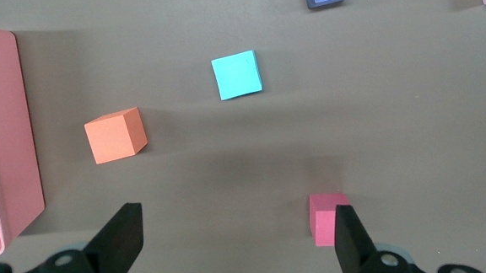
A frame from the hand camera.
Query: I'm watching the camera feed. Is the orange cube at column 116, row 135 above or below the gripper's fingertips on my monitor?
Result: The orange cube at column 116, row 135 appears above the gripper's fingertips in the 2D image.
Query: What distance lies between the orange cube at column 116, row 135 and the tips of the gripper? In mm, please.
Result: I estimate 366 mm.
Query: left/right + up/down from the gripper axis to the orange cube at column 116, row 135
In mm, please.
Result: Aligning the claw with the orange cube at column 116, row 135 in the end effector's frame takes 199 mm to the left and 32 mm down.
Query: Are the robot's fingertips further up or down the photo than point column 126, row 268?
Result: The robot's fingertips are further up in the photo.
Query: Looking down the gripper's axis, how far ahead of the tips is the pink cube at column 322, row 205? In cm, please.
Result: Estimated 34.3 cm.
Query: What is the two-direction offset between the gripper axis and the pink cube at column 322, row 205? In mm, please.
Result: The alignment correction needed for the pink cube at column 322, row 205 in the gripper's own frame is 108 mm to the right and 154 mm down.
